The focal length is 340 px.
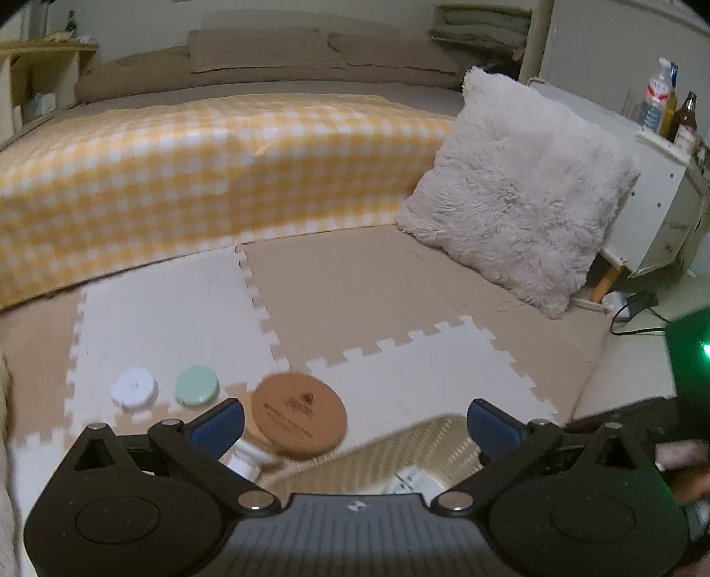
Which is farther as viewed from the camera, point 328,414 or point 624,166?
point 624,166

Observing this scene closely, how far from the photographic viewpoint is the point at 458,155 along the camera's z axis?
0.551 metres

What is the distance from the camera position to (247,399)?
1.115 feet

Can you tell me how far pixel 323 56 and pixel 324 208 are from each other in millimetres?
1295

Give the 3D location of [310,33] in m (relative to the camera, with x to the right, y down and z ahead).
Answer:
(-0.238, -1.410, 1.451)

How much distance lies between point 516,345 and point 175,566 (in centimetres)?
50.2

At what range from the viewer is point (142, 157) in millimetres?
380

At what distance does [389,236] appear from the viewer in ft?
2.120

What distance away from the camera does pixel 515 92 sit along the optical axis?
484 mm

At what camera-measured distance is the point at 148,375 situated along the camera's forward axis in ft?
1.065

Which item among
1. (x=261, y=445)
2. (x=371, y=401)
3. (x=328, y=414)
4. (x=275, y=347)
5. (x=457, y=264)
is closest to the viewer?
(x=261, y=445)

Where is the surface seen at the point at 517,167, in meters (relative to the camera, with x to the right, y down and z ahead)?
(0.263, -0.203, 0.484)

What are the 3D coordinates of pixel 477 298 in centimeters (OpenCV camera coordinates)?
(20.1, 1.3, 53.0)

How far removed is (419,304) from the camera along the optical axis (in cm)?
50.0

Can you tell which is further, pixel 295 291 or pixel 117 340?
pixel 295 291

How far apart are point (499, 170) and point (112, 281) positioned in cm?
66.4

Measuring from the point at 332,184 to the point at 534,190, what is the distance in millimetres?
339

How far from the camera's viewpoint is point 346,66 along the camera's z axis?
4.612 ft

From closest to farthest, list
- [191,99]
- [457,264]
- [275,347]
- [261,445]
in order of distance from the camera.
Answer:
[261,445]
[275,347]
[457,264]
[191,99]

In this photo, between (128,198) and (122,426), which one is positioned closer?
(122,426)

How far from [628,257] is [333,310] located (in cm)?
55.9

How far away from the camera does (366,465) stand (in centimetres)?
23.8

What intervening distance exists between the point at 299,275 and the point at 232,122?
0.261 meters
